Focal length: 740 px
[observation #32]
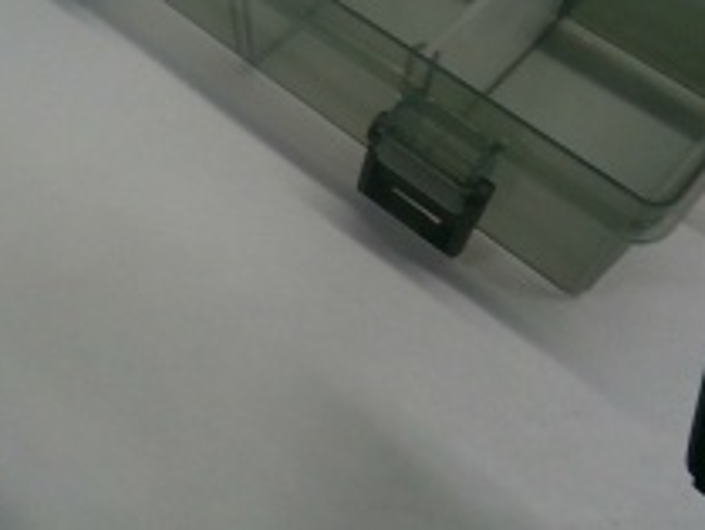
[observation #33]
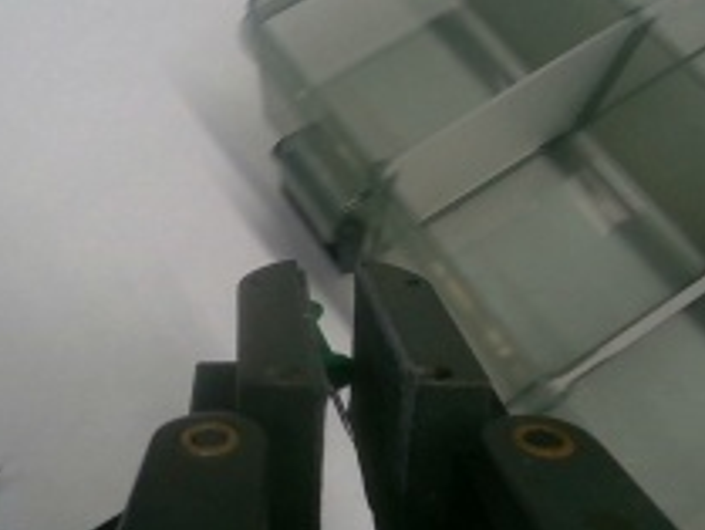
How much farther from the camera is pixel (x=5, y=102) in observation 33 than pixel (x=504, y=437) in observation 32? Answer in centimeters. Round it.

4 cm

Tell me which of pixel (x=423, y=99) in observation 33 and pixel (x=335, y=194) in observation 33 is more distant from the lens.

pixel (x=423, y=99) in observation 33

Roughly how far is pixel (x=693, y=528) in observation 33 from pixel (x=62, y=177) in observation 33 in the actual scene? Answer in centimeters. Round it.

16 cm

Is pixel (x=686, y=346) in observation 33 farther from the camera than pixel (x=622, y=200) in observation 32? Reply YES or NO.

YES

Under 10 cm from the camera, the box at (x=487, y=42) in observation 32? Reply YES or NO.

NO

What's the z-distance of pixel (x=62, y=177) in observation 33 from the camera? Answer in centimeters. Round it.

18 cm

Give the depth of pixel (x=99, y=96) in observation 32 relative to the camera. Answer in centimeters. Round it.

18 cm

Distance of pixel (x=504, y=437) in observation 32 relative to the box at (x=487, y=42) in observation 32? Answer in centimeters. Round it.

8 cm

